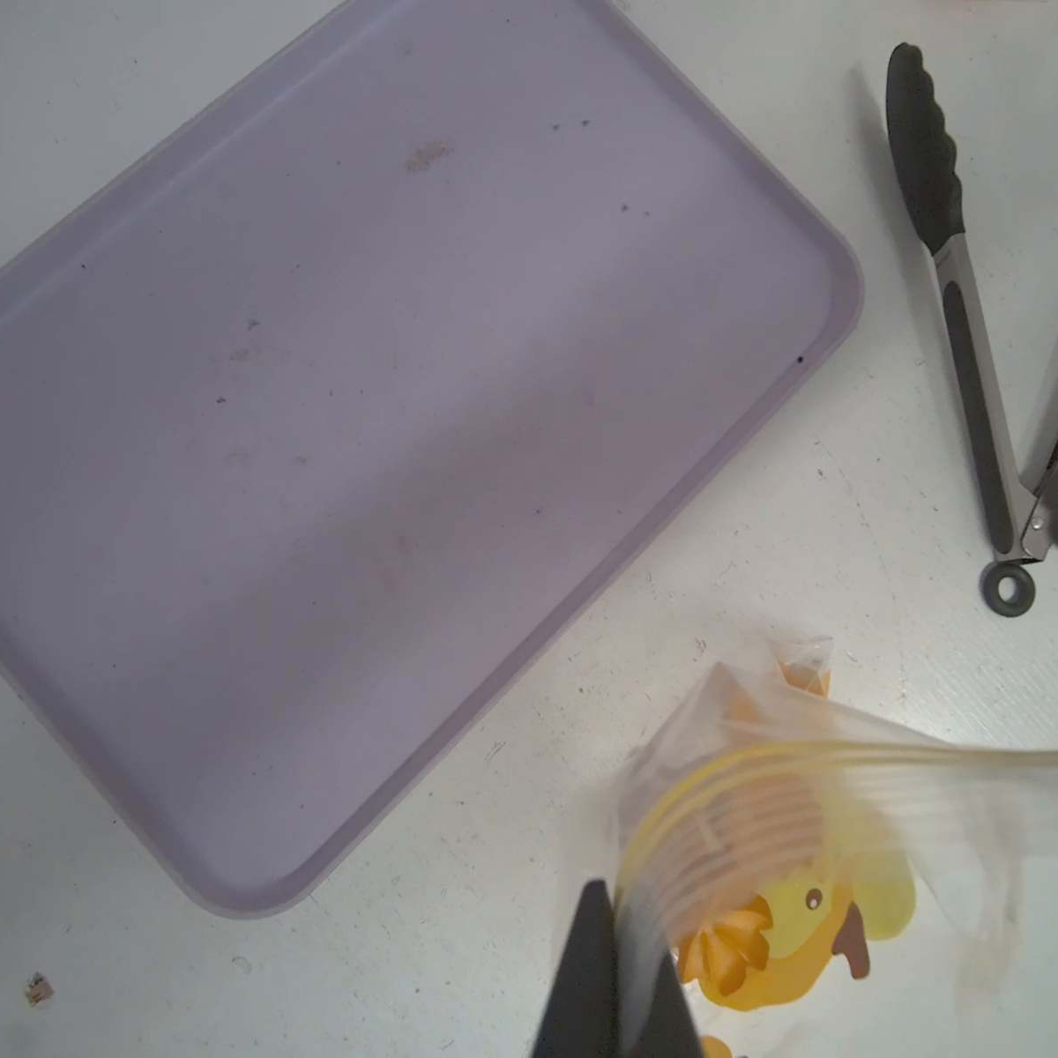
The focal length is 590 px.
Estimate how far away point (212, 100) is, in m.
0.290
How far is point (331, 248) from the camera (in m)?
0.281
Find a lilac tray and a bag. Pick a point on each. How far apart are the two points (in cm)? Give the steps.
Lilac tray: pixel (271, 457), depth ~ 26.5 cm
Bag: pixel (965, 897), depth ~ 26.8 cm
Offset across the image ~ 36.4 cm
Depth offset = 26.8 - 26.5 = 0.3 cm
Total distance = sqrt(offset across the image**2 + depth offset**2) = sqrt(36.4**2 + 0.3**2) = 36.4 cm
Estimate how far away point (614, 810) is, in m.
0.253
